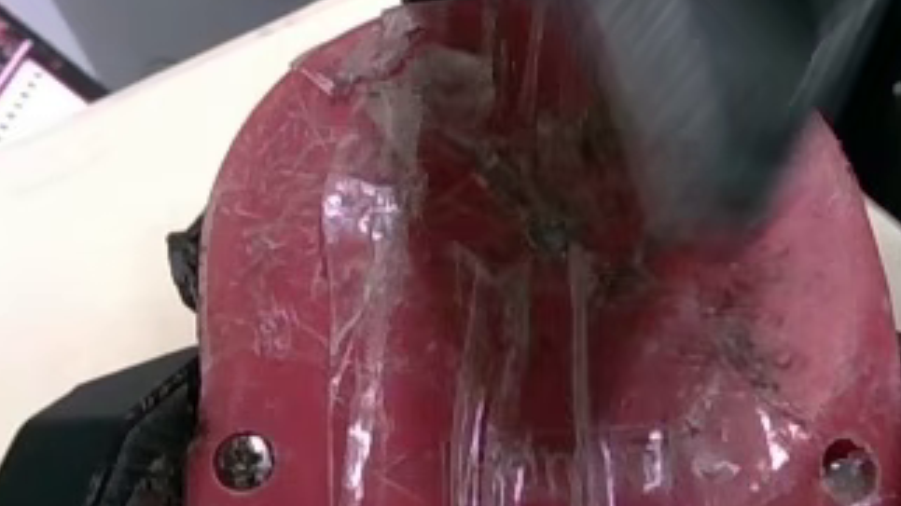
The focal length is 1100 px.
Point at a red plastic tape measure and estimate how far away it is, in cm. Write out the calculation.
Position in the image: (544, 345)
Edge pixels: (201, 332), (888, 293)
Size in the image = sqrt((888 - 201)^2 + (332 - 293)^2) = 688 px
Actual size: about 5.4 cm
Depth = focal length * actual size / size in the image = 1100 * 5.4 / 688 = 8.6 cm
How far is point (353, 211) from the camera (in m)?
0.092
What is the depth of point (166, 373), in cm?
9.1
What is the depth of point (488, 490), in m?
0.081
